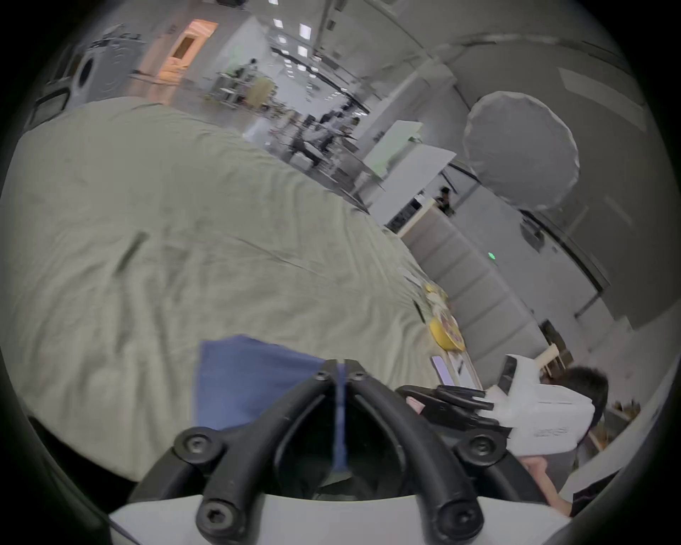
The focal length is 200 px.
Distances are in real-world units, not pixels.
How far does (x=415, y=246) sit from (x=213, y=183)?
1179 millimetres

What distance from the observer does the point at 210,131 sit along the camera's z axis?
0.58 metres

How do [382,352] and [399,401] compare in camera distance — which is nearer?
[399,401]

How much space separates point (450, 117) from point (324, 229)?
810.9cm

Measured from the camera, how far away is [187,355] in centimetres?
16.4

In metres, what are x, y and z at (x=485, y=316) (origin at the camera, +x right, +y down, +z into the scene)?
(0.685, 0.204, 0.785)

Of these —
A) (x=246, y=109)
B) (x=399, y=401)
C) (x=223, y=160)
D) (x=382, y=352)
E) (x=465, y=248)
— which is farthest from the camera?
(x=246, y=109)

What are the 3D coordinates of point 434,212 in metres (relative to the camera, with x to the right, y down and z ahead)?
(0.627, -0.406, 1.222)

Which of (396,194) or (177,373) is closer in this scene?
(177,373)

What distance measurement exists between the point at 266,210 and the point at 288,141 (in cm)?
476.4

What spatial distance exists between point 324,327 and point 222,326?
0.17m

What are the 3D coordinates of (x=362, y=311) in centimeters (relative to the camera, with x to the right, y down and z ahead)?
(5.0, 8.8, 45.7)

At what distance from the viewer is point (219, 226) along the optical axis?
321mm

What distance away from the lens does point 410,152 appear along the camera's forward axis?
131.72 inches

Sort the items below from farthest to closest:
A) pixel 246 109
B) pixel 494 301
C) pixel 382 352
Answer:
pixel 246 109 → pixel 494 301 → pixel 382 352

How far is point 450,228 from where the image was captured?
1.09 meters

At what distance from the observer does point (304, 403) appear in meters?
0.07

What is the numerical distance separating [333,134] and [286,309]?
4.06 meters

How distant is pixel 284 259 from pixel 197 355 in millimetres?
253

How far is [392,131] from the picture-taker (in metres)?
3.76

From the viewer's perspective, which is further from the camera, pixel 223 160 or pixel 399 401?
pixel 223 160

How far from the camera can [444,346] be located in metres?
0.63

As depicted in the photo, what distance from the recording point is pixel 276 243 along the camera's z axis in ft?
1.34
